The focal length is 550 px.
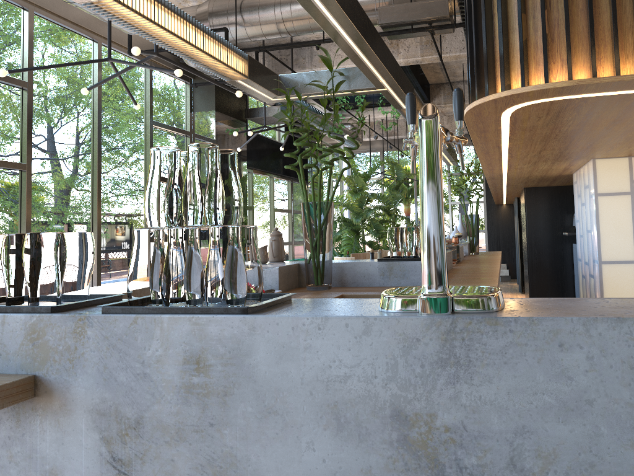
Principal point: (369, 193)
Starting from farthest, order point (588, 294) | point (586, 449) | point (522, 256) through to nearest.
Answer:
point (522, 256), point (588, 294), point (586, 449)

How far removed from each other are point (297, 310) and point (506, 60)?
1.93 meters

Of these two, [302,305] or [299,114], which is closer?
[302,305]

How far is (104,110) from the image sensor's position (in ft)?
21.6

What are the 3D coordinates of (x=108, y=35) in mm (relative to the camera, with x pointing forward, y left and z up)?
(4525, 2149, 1302)

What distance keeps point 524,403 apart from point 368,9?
499cm

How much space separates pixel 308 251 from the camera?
10.6 ft

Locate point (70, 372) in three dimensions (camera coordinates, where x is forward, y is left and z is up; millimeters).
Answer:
(1363, 741, -441)

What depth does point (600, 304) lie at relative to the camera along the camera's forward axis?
1.27 m

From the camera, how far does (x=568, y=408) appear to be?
3.56ft

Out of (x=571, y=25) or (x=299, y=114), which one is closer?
(x=571, y=25)

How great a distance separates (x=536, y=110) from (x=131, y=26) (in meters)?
2.09

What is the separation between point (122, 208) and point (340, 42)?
5.12 meters

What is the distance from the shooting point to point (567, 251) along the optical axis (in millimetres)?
8725

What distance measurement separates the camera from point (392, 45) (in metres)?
8.40

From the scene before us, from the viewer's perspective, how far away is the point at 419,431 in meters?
1.15

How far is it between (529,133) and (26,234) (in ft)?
10.3

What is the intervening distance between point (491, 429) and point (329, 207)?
7.26 ft

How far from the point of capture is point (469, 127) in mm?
3497

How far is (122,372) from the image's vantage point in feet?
4.36

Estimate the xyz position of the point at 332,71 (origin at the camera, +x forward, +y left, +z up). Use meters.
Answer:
(3.63, 0.24, 0.81)

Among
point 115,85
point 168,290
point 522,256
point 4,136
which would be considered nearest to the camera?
point 168,290

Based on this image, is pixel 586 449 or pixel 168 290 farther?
pixel 168 290
